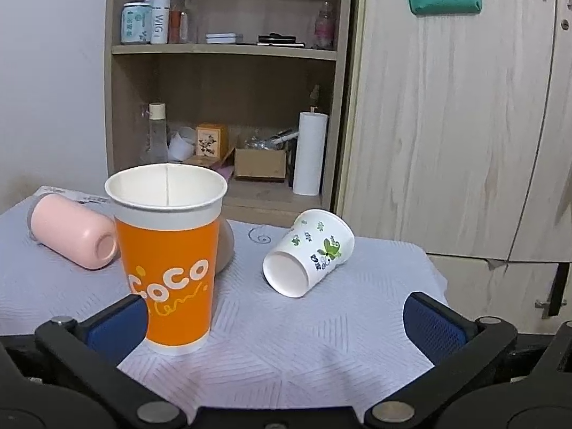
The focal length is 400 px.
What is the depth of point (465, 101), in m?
0.622
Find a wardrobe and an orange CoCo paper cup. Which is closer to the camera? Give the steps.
Wardrobe: pixel (467, 134), depth ≈ 64.4 cm
Orange CoCo paper cup: pixel (165, 260), depth ≈ 24.8 cm
Comparison: 24.8 < 64.4
Answer: orange CoCo paper cup
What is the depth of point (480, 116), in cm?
62.7
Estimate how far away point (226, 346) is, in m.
0.312
